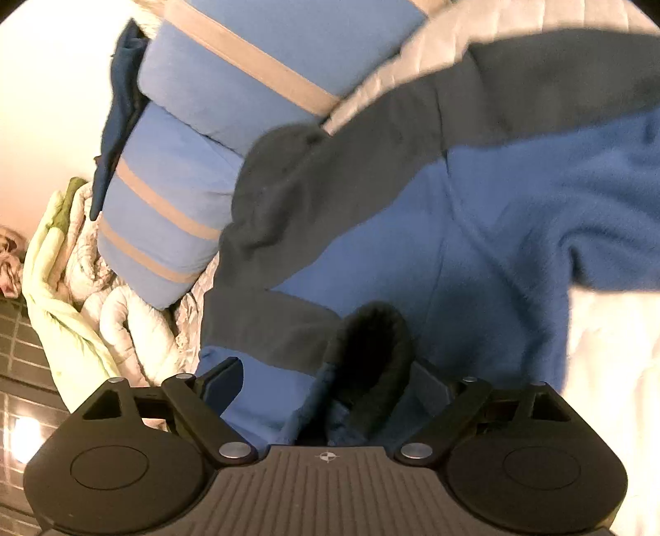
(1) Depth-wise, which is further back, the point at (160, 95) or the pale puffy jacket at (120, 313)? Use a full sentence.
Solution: Comparing how far the point at (160, 95) and the pale puffy jacket at (120, 313) are from the camera, the farther is the pale puffy jacket at (120, 313).
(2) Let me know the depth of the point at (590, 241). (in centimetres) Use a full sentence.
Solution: Along the camera's viewing axis, the point at (590, 241) is 12.0 centimetres out.
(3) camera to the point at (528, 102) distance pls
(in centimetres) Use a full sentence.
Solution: From the lens, the point at (528, 102) is about 14.1 centimetres away.
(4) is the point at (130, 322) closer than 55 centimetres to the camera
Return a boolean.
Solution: False
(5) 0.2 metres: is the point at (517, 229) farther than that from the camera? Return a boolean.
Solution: False
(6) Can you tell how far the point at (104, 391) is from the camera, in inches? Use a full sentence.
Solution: Looking through the camera, the point at (104, 391) is about 2.8 inches away.
